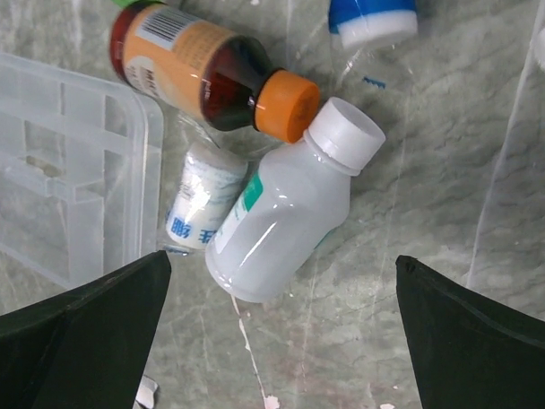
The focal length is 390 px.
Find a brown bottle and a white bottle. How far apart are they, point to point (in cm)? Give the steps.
Brown bottle: at (199, 66), depth ~ 16.4 cm
White bottle: at (291, 205), depth ~ 16.2 cm
Difference across the image ~ 7.1 cm
Depth difference = 16.4 - 16.2 = 0.2 cm
Distance = sqrt(difference across the image**2 + depth difference**2) = sqrt(7.1**2 + 0.2**2) = 7.1 cm
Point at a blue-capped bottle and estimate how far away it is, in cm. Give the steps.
Location: (373, 22)
Edges: (329, 25), (417, 25)
Apparent span = 417 - 329 = 88 px
Physical span ~ 3.4 cm
Depth = focal length * physical span / apparent span = 390 * 3.4 / 88 = 15.1 cm
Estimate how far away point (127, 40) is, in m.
0.18
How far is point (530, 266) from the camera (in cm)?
16.6
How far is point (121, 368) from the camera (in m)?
0.11
